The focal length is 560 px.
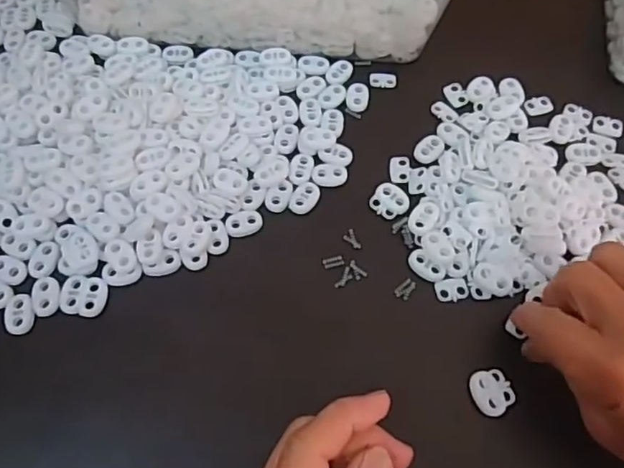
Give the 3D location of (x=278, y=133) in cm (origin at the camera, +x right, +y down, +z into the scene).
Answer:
(-2.2, -6.7, 37.0)

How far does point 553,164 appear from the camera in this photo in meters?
0.363

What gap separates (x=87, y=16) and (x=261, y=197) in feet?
0.604

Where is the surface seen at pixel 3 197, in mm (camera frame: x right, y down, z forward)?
(-189, -23, 337)

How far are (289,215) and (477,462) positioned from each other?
0.756 feet

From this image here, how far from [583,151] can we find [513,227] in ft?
0.273

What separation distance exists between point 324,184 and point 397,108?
0.264ft

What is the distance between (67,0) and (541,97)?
0.356m

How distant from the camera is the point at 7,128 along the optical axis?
1.144ft

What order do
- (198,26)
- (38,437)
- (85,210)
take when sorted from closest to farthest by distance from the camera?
(38,437) → (85,210) → (198,26)

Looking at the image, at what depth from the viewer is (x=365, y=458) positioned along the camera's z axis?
0.831 ft

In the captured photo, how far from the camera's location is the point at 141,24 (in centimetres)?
38.4

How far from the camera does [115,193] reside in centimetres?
33.5

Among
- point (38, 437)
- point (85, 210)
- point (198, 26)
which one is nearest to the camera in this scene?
point (38, 437)

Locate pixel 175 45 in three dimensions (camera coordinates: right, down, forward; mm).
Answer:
(-101, -139, 398)

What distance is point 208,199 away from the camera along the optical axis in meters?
0.344

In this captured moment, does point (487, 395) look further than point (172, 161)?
No

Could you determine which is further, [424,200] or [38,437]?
[424,200]

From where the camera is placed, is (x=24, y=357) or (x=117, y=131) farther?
(x=117, y=131)

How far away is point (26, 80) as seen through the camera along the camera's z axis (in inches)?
14.26

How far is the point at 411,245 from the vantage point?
1.129ft

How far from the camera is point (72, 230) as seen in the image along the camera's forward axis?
336 mm

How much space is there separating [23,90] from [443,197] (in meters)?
0.283
